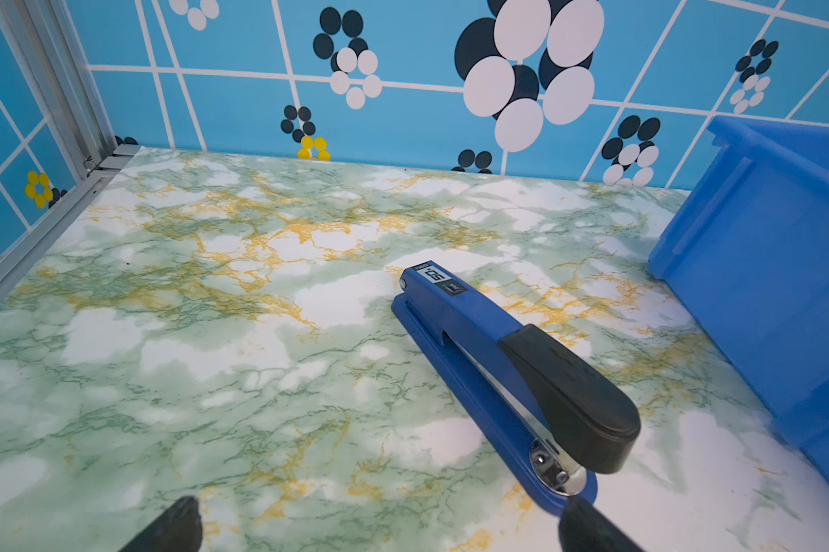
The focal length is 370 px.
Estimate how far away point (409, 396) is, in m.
0.21
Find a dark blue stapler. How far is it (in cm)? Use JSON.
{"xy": [553, 415], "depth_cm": 16.2}
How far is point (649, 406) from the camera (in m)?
0.23
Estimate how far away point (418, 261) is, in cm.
29.6
